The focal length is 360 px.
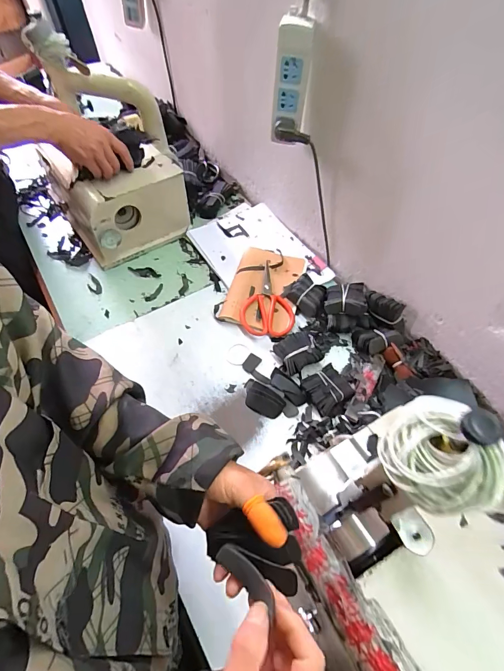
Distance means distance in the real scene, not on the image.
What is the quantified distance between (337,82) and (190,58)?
570 millimetres

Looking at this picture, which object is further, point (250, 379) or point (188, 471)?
point (250, 379)

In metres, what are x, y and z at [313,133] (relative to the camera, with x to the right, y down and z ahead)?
(0.102, -0.341, 0.630)

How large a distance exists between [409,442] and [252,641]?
17.0 centimetres

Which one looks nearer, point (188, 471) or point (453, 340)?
point (188, 471)

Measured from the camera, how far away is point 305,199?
0.77m

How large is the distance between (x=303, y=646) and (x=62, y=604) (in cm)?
16.6

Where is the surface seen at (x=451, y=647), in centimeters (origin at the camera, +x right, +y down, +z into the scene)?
(18.2, 28.7, 31.1)

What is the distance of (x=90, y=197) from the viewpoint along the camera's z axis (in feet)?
2.33

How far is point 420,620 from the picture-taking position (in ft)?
1.06

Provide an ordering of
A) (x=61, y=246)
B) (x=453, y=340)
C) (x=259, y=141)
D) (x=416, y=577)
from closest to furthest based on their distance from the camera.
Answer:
(x=416, y=577) < (x=453, y=340) < (x=61, y=246) < (x=259, y=141)

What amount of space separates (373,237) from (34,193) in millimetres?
836

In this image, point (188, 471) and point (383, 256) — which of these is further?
point (383, 256)

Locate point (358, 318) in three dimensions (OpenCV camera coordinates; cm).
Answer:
(20.2, -2.9, 68.4)

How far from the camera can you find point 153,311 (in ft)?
2.37

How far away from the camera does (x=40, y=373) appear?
32.8cm

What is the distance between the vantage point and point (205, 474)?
0.30 m

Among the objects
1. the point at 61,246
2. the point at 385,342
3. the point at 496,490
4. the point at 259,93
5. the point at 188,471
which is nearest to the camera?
the point at 496,490

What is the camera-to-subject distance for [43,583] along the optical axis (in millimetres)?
226

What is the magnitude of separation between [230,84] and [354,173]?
0.57 meters

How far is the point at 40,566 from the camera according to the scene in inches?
8.99

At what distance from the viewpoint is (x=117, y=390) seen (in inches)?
14.31

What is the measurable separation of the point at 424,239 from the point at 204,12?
665 millimetres
